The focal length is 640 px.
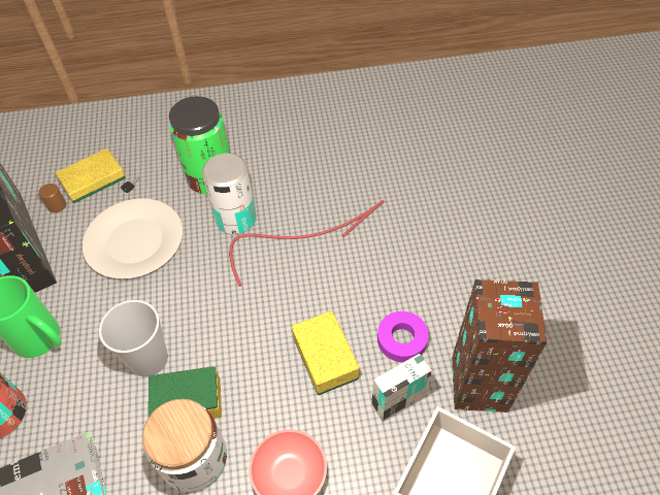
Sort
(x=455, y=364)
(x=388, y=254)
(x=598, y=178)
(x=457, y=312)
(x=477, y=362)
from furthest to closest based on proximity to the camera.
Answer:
(x=598, y=178) > (x=388, y=254) > (x=457, y=312) > (x=455, y=364) > (x=477, y=362)

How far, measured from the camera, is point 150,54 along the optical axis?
228.5cm

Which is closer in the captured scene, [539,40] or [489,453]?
[489,453]

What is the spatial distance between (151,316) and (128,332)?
50 millimetres

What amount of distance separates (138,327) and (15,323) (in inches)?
5.98

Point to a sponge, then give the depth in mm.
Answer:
(187, 387), 818 mm

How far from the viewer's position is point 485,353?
694mm

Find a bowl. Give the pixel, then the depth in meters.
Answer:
[288,464], 0.792 meters

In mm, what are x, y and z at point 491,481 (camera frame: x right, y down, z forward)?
(197, 285, 776)

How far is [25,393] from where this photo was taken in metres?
0.86

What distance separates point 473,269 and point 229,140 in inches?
19.06

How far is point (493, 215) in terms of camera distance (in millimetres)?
1017

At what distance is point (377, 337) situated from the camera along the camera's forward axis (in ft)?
2.89

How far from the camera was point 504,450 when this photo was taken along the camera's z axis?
763 mm

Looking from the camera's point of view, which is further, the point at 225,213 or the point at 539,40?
the point at 539,40

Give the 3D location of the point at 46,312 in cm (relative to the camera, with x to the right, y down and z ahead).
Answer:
(-39.0, 9.0, 87.5)

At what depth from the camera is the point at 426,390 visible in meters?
0.82

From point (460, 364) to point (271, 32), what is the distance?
1847mm

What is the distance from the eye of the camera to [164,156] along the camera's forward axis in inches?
43.69
